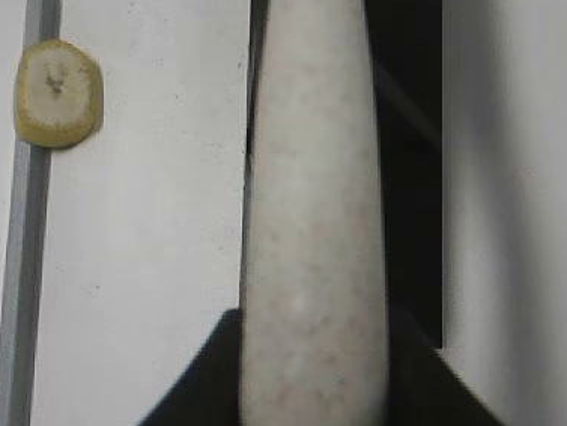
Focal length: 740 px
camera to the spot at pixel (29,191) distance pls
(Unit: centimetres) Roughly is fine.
31 centimetres
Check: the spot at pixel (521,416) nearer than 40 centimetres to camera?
yes
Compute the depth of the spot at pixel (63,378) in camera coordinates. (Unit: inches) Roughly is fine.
12 inches
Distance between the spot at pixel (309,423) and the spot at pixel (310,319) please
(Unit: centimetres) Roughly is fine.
1 centimetre
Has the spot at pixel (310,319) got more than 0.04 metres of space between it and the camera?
yes
